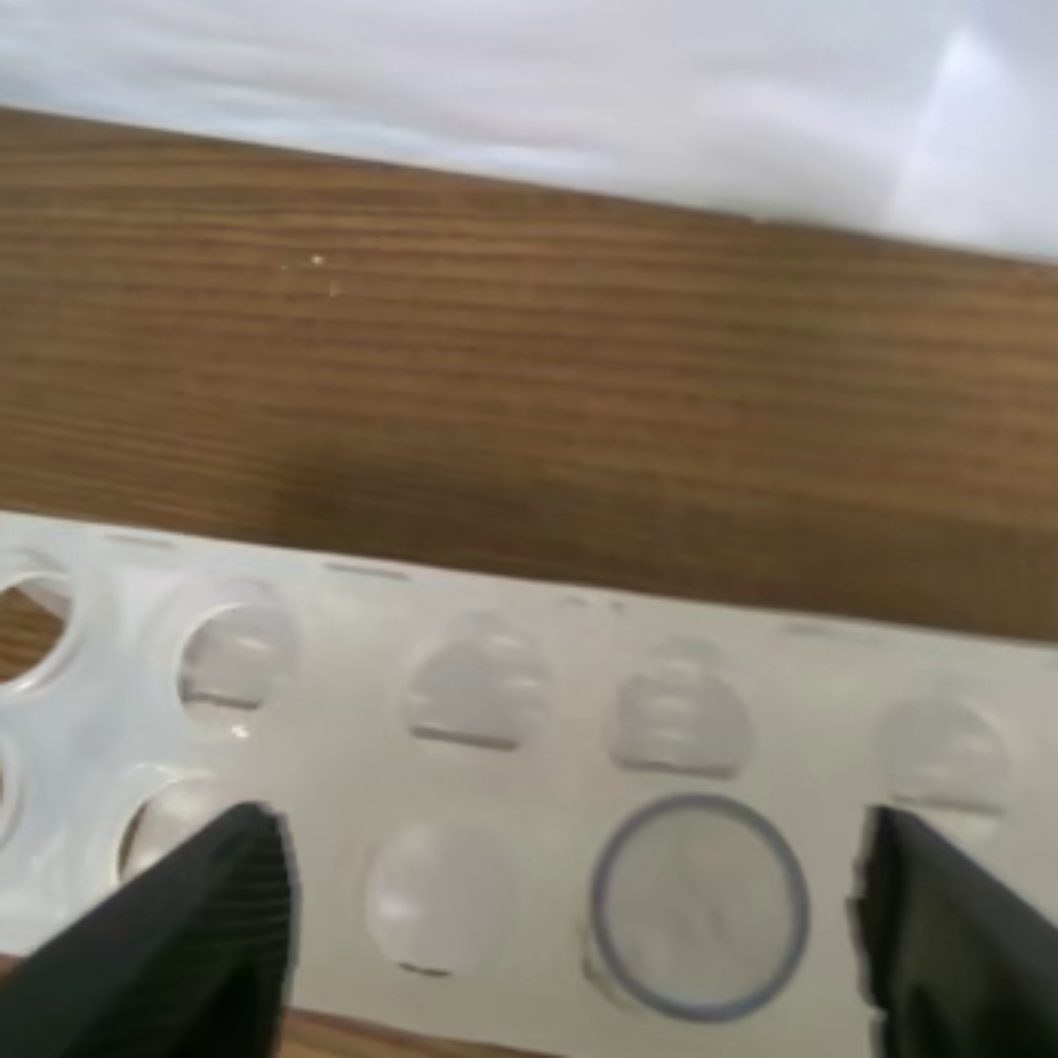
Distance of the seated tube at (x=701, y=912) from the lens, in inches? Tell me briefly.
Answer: The camera is 4.6 in from the seated tube at (x=701, y=912).
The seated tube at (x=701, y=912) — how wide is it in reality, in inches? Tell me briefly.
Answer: Maybe 1.0 in.
